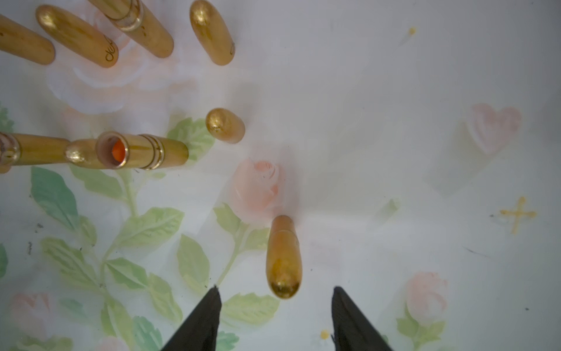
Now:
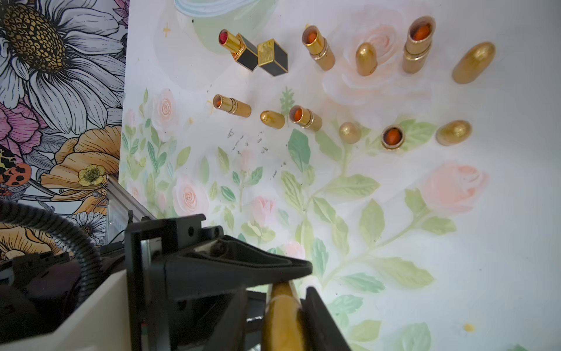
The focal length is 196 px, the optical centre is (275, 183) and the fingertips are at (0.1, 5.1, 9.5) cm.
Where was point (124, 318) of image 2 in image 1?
out of view
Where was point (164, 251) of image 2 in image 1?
out of view
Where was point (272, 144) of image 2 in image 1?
[5, 201]
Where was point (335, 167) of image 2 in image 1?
[119, 208]
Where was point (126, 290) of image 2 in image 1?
out of view
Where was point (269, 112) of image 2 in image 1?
out of view
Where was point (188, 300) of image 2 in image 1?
out of view
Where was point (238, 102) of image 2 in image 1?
out of view
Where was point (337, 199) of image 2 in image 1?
[140, 252]
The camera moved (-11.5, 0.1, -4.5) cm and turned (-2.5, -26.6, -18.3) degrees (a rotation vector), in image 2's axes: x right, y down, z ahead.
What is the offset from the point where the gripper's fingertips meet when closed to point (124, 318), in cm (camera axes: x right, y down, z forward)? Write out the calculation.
Match in image 1: out of view, so can't triangulate
Estimated depth ≈ 10.4 cm
Right of the camera ≈ -8.0 cm
Down from the camera ≈ 6.7 cm
From the fingertips = (right, down, depth) - fingertips = (-8.0, 6.7, 10.4) - (0.1, 5.1, 9.5) = (-8.1, 1.6, 0.9) cm
Is that point where the fingertips would close? no
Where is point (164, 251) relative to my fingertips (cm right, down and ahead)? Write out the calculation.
Match in image 1: out of view, so can't triangulate
Estimated depth ≈ 12.5 cm
Right of the camera ≈ -7.0 cm
Down from the camera ≈ 4.0 cm
From the fingertips = (right, down, depth) - fingertips = (-7.0, 4.0, 12.5) - (0.1, 5.1, 9.5) = (-7.1, -1.1, 3.0) cm
Is that point where the fingertips would close? no
